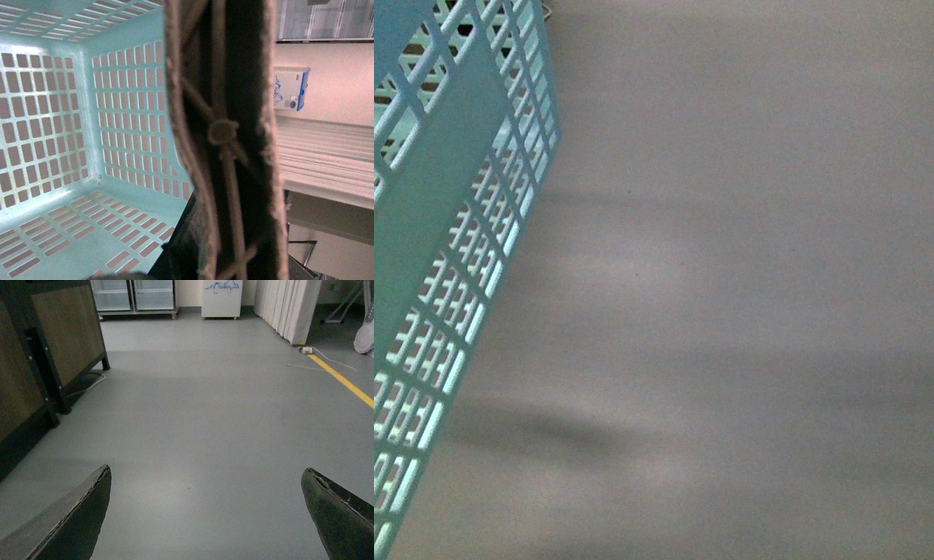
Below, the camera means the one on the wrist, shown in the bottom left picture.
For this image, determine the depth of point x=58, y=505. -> 7.3 cm
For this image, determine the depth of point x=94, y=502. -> 8.2 cm
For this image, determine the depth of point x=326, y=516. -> 8.4 cm
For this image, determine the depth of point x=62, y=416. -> 121.0 cm
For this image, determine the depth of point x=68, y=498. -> 7.5 cm
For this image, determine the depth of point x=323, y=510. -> 8.5 cm
